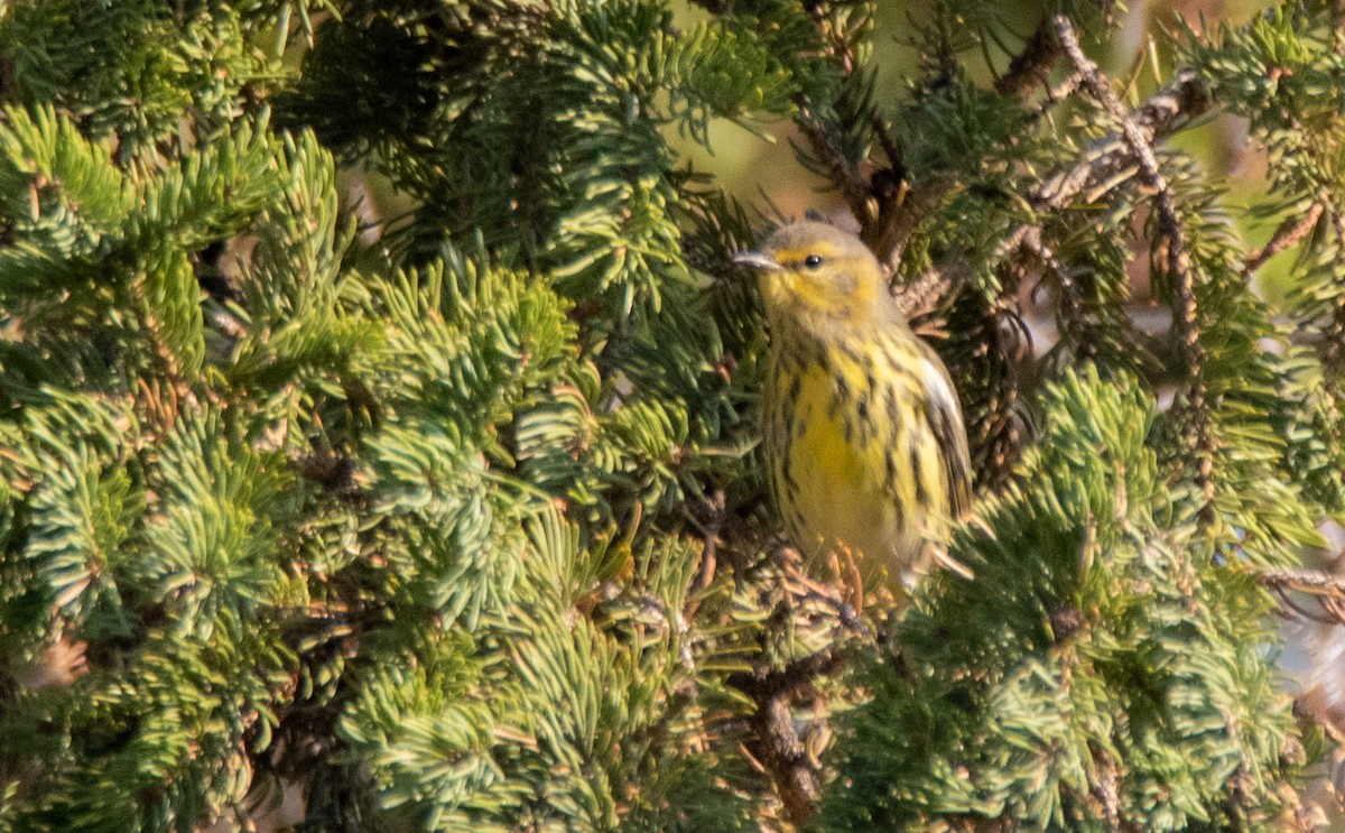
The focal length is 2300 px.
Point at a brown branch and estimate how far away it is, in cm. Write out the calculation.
Position in the image: (1171, 257)
Edge pixels: (1063, 15), (1212, 519)
Span in pixels = √((1212 - 1063)² + (519 - 15)²) = 526 px
Physical span ≈ 10.3 cm
Distance = focal length × physical span / span in pixels = 2300 × 10.3 / 526 = 45.0 cm
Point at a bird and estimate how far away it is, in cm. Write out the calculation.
Position in the image: (854, 415)
Edge pixels: (800, 223), (902, 603)
Span in pixels = √((902 - 800)² + (603 - 223)²) = 393 px
Physical span ≈ 9.2 cm
Distance = focal length × physical span / span in pixels = 2300 × 9.2 / 393 = 53.8 cm
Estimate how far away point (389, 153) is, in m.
0.477
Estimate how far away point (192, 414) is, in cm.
37.4
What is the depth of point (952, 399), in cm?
50.8
